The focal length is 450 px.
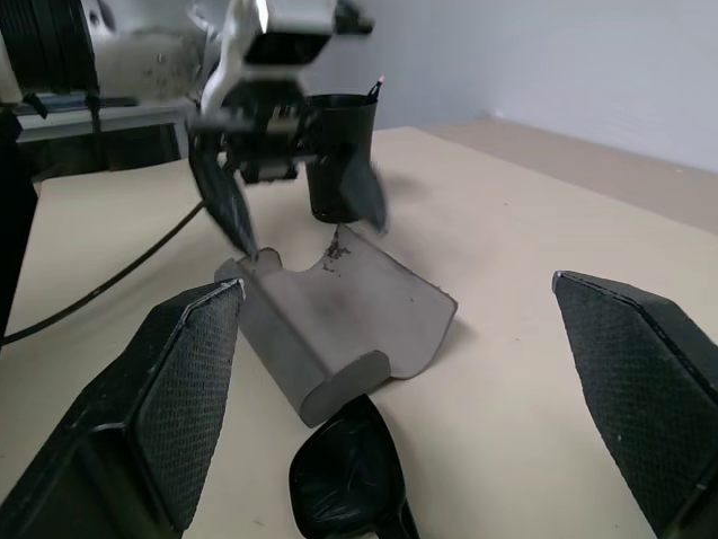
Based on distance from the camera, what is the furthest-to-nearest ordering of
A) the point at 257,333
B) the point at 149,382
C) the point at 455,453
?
the point at 257,333 → the point at 455,453 → the point at 149,382

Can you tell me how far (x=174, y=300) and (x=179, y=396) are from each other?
0.066 ft

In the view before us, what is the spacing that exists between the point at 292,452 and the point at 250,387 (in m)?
0.053

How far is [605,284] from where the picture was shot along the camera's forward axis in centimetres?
8.7

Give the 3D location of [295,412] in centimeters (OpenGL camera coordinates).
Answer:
(-3.2, -7.3, -22.6)

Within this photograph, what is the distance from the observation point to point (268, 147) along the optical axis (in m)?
0.260

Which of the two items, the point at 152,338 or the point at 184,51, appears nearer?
the point at 152,338

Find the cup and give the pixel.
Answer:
(339, 156)

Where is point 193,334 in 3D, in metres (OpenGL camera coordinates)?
(-0.028, -0.011, -0.074)

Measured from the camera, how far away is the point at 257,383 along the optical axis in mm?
256

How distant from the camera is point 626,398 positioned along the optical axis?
2.96 inches

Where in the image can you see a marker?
[374, 87]

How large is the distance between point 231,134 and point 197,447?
0.215 m

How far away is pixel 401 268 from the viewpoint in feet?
1.030

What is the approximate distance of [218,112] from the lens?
0.257 metres

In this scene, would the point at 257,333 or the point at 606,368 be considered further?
the point at 257,333

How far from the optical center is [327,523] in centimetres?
17.3

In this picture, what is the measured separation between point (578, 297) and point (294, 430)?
175 millimetres

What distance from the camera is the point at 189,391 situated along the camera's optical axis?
0.071 metres
